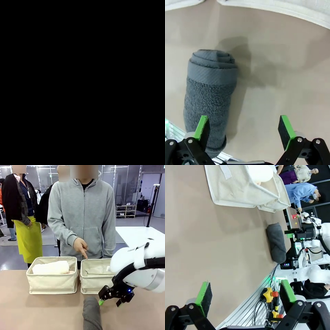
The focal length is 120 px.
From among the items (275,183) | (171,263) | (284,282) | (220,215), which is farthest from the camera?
(275,183)

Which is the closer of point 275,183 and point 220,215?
point 220,215

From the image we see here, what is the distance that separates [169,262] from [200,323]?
18.4 cm

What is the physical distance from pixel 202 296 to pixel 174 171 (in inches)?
11.94

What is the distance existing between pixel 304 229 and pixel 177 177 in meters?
0.630

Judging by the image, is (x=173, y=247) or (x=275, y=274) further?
(x=275, y=274)

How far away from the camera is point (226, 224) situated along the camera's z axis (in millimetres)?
380

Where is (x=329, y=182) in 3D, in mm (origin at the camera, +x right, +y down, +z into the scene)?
(2781, -2181, 3133)

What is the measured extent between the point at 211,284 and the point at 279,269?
856 mm

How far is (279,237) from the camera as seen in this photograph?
611 mm

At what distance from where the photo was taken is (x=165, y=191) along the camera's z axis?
0.213m

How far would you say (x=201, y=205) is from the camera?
0.305m

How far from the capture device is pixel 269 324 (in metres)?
0.792

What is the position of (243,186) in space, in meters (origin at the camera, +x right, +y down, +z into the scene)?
(-0.009, -0.159, 0.296)

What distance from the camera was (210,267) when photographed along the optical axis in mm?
300

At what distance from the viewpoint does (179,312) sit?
84mm

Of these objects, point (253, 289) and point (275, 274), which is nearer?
point (253, 289)

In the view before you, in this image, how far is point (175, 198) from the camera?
0.236 meters

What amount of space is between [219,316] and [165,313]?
246mm

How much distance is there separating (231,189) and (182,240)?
7.42 inches

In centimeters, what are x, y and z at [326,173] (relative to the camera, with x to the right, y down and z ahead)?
(274.2, -256.1, 311.1)

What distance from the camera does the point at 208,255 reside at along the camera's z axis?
30.0 cm

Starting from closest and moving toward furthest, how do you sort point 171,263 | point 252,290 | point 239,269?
point 171,263, point 239,269, point 252,290
